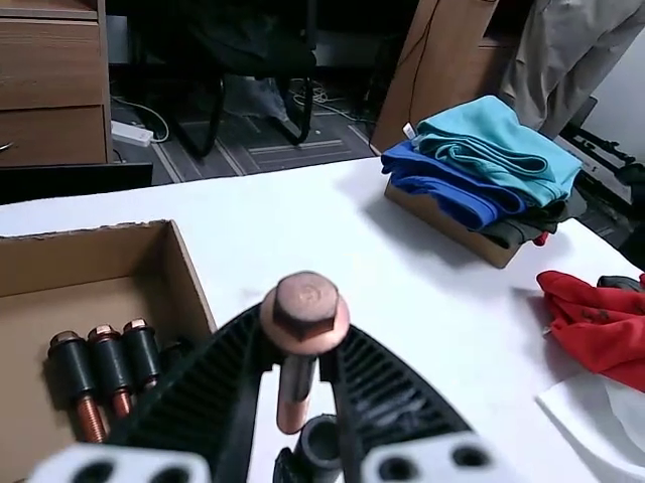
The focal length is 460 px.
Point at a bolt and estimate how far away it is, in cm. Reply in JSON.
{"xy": [305, 306], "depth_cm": 11.0}
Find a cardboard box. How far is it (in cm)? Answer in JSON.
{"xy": [421, 205], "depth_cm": 45.5}
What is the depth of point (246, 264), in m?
0.360
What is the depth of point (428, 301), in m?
0.385
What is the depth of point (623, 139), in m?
1.855
